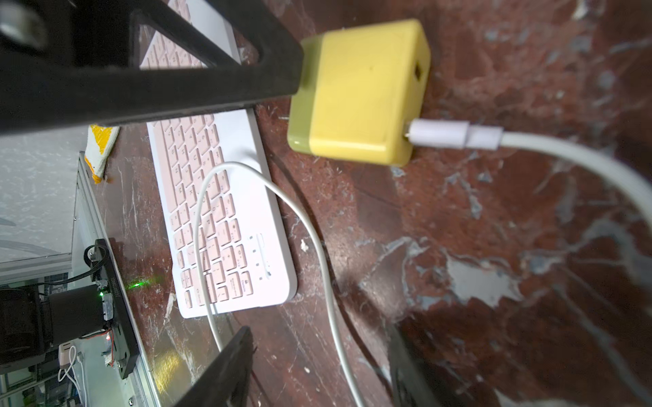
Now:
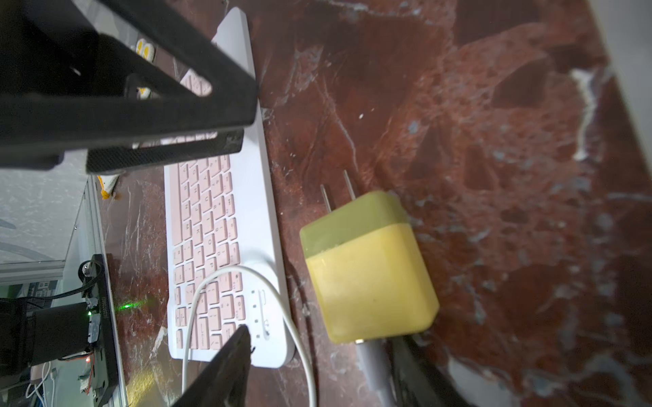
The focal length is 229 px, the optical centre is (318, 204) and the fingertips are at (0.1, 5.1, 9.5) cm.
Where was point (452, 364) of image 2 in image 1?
[450, 263]
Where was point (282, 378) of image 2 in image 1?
[288, 314]
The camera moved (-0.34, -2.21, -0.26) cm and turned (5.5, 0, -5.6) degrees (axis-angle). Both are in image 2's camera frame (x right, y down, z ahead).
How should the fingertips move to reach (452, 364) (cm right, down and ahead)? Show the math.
Same point in image 1: (450, 263)
Lens distortion: small, but non-square pixels can throw off triangulation
Estimated depth ≈ 8.5 cm
Right of the camera ≈ 5.0 cm
Down from the camera ≈ 5.5 cm
From the fingertips = (right, down, depth) - fingertips = (5.0, 5.5, 8.5) - (0.1, 5.1, 9.5) = (4.9, 0.4, -1.0) cm
Between the fingers? maybe
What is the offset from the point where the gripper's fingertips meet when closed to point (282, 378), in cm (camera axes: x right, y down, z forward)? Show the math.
Same point in image 1: (288, 314)
Lens distortion: small, but non-square pixels can throw off triangulation
Estimated depth ≈ 13.2 cm
Right of the camera ≈ -2.1 cm
Down from the camera ≈ 9.3 cm
From the fingertips = (right, down, depth) - fingertips = (-2.1, 9.3, 13.2) - (0.1, 5.1, 9.5) = (-2.2, 4.2, 3.7) cm
Between the fingers? no
